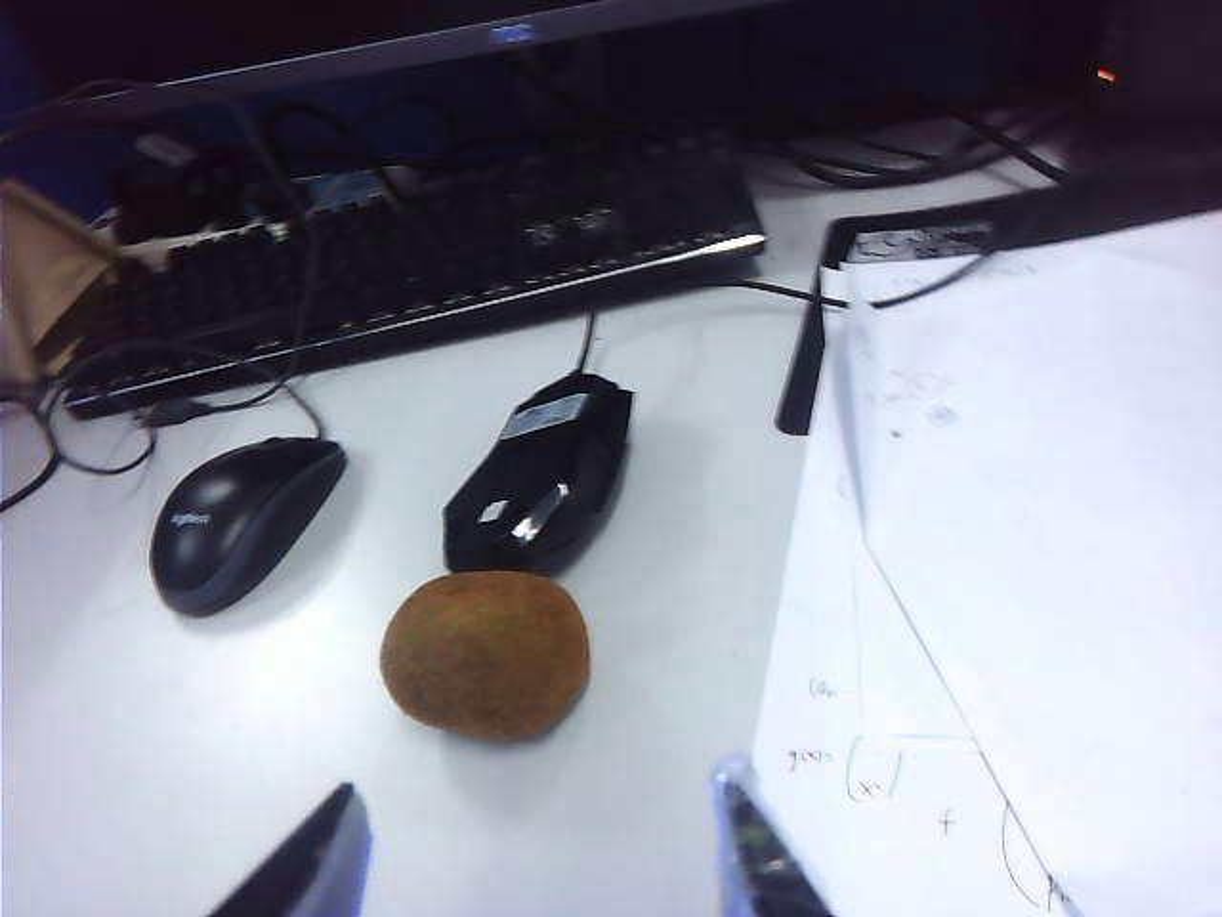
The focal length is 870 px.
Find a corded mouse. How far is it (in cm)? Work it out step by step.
Position in the image: (239, 511)
Edges: (161, 591), (312, 440)
Apparent span = sqrt((312 - 161)^2 + (591 - 440)^2) = 214 px
Actual span: about 9.7 cm
Depth = focal length * actual span / apparent span = 870 * 9.7 / 214 = 39.4 cm
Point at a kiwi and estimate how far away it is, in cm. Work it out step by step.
Position in the image: (485, 650)
Edges: (380, 656), (589, 656)
Apparent span = 589 - 380 = 209 px
Actual span: about 7.1 cm
Depth = focal length * actual span / apparent span = 870 * 7.1 / 209 = 29.6 cm
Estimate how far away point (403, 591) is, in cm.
37.5
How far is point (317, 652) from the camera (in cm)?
35.9
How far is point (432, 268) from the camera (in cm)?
51.6
